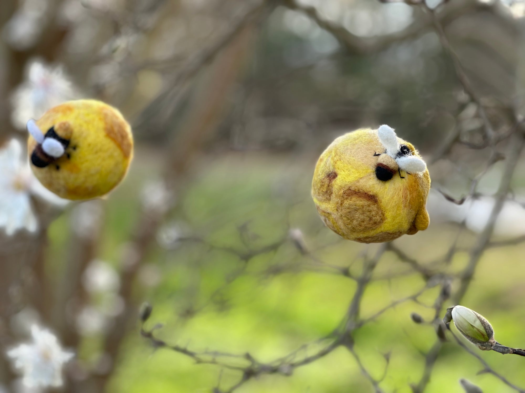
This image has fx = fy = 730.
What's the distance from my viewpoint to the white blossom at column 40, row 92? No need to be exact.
81 centimetres.
